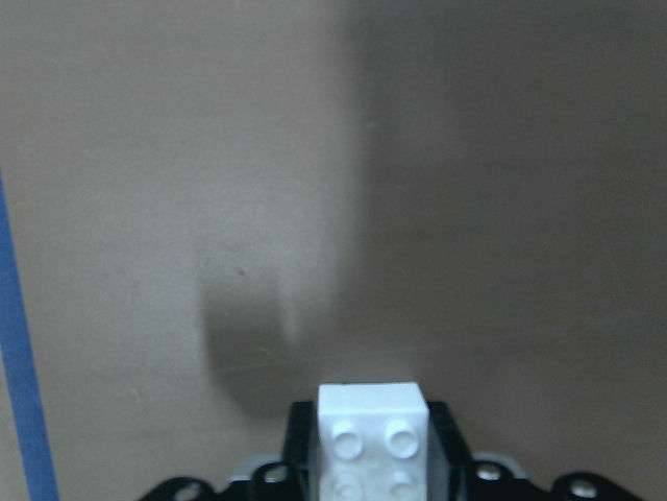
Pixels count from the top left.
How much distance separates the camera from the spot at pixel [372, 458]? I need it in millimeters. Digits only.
141
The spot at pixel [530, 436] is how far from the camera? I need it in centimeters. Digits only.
17.4
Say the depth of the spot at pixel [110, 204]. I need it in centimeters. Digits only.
15.2
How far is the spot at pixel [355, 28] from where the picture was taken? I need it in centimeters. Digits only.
14.1
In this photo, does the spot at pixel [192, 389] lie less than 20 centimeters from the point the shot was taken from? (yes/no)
yes
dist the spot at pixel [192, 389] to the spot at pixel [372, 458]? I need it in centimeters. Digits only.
6.7
